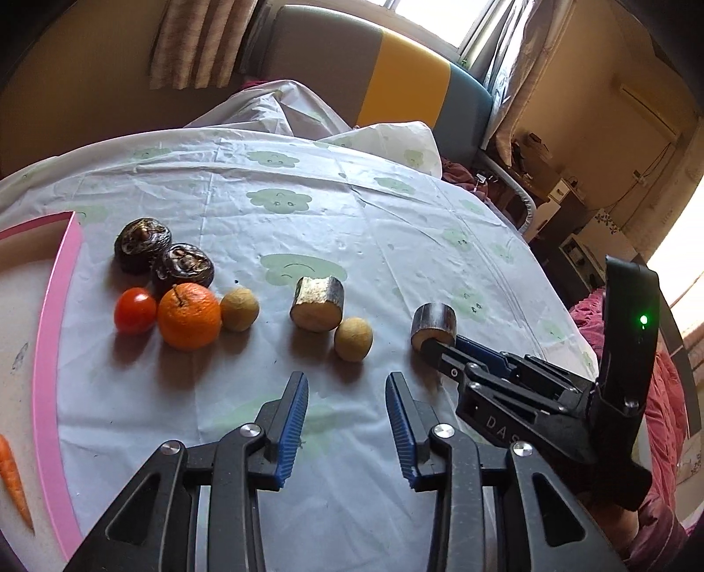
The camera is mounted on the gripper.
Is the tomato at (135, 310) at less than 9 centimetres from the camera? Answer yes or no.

no

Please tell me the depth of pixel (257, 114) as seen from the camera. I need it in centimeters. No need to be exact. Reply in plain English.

43 centimetres.

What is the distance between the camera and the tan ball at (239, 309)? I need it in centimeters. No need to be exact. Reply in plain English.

Roughly 15 centimetres.

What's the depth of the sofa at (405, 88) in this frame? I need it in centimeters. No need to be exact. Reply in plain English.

80 centimetres or so.

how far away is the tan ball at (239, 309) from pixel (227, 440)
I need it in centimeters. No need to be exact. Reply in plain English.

About 10 centimetres, straight-line.

